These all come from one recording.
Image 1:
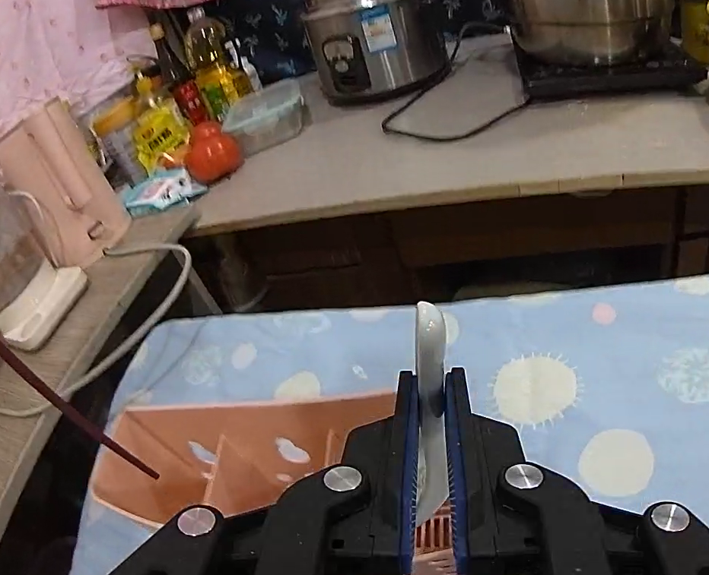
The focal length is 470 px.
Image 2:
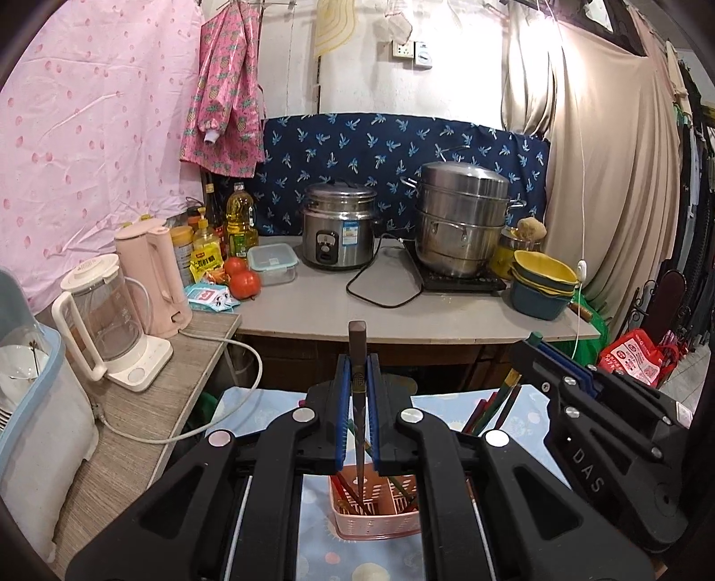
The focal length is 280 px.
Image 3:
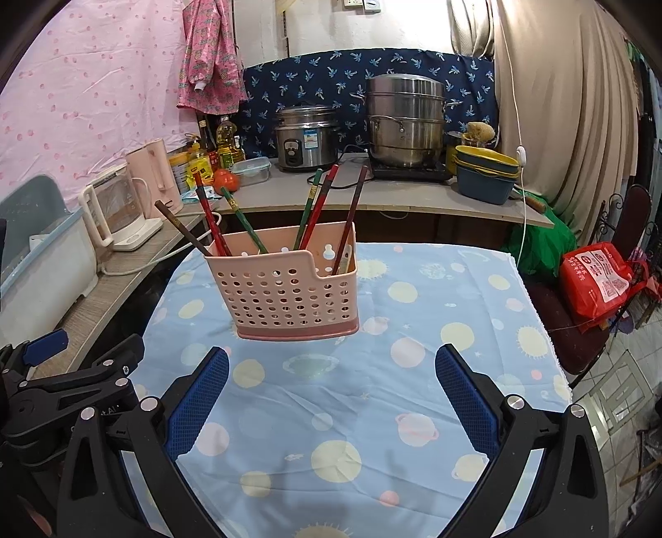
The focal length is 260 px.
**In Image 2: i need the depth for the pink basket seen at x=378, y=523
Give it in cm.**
20.5 cm

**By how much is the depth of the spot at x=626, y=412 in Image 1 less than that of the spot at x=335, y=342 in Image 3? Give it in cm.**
7.6 cm

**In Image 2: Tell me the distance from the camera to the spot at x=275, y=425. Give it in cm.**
7.3 cm

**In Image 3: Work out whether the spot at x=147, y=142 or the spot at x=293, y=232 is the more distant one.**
The spot at x=147, y=142

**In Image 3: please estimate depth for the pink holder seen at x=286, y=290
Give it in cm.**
30.5 cm

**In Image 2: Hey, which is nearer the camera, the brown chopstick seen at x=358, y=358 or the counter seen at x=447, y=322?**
The brown chopstick

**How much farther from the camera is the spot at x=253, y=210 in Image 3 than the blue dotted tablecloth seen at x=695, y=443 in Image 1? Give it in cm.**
46.0 cm

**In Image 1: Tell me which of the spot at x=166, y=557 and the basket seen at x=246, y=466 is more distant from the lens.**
The basket seen at x=246, y=466

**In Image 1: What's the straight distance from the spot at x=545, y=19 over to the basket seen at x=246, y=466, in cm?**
63.5 cm

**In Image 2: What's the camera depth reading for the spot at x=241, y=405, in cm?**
43.7 cm

